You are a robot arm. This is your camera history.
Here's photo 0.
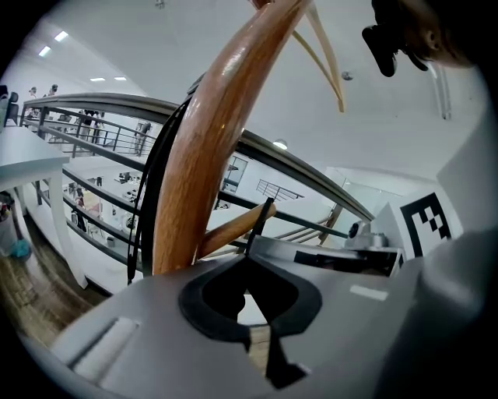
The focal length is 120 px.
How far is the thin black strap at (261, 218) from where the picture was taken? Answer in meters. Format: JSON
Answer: {"result_m": 0.12}
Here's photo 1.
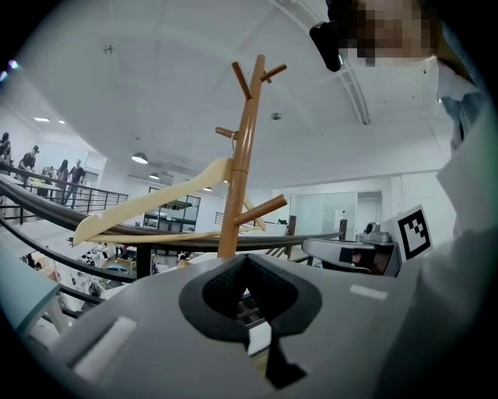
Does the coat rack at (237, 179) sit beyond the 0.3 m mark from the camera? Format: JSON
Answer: {"result": false}
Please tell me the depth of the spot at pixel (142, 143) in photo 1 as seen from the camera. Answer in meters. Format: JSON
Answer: {"result_m": 3.00}
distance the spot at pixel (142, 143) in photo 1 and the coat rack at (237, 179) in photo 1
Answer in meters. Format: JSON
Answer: {"result_m": 4.80}
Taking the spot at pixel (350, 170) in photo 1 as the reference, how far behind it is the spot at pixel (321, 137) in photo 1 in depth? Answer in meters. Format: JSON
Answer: {"result_m": 0.57}
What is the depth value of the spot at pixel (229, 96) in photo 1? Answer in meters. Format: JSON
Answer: {"result_m": 1.95}
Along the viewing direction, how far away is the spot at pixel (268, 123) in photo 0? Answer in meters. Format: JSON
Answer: {"result_m": 3.68}
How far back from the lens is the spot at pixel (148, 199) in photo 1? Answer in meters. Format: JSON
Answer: {"result_m": 0.12}
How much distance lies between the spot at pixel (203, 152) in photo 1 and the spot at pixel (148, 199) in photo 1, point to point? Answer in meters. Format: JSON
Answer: {"result_m": 4.20}
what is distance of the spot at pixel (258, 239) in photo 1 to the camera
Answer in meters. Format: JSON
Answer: {"result_m": 0.66}
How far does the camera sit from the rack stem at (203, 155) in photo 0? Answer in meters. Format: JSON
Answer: {"result_m": 0.08}
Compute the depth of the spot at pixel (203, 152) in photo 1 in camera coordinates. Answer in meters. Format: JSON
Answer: {"result_m": 3.80}
